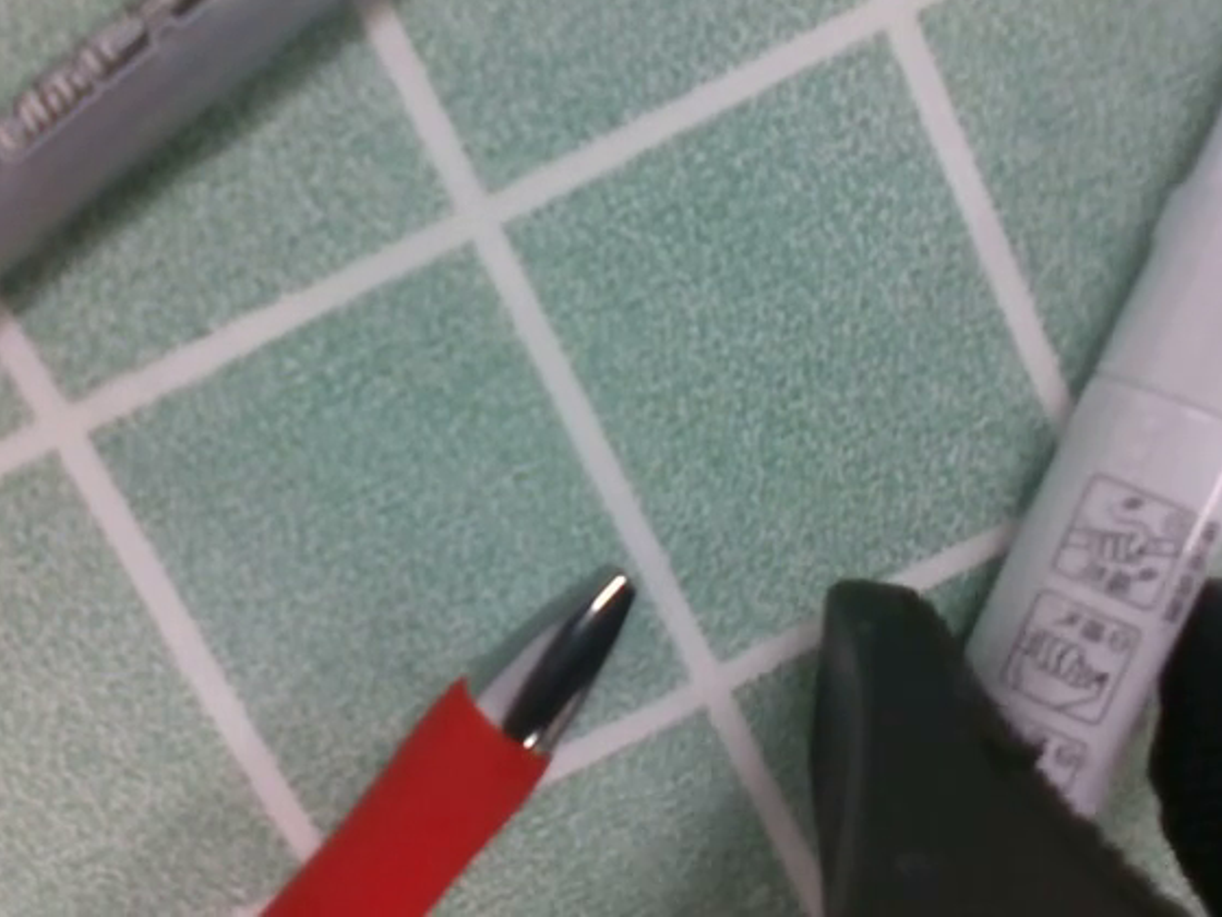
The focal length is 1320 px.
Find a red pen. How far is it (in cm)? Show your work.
Pixel: (446, 787)
Endpoints: (418, 724), (519, 807)
Size in pixels = √((519 - 418)² + (807 - 724)²) = 131 px
True size ≈ 1.1 cm
Distance = focal length · true size / size in pixels = 1320 · 1.1 / 131 = 11.1 cm
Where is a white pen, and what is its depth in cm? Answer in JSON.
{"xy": [1133, 503], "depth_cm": 10.9}
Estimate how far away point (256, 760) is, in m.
0.12
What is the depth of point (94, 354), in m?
0.11
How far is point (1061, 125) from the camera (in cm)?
11.2
